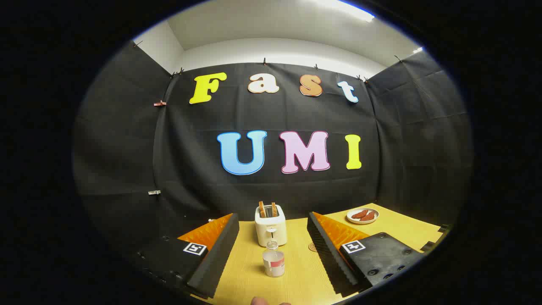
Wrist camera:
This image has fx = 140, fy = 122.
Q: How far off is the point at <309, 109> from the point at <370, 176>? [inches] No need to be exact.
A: Approx. 34 in
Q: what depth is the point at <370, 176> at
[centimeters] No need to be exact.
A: Approx. 104 cm
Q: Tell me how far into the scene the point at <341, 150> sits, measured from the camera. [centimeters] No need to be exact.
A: Approx. 99 cm
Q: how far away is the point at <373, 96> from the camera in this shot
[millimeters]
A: Approx. 1125 mm
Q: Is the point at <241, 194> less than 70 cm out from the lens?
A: No
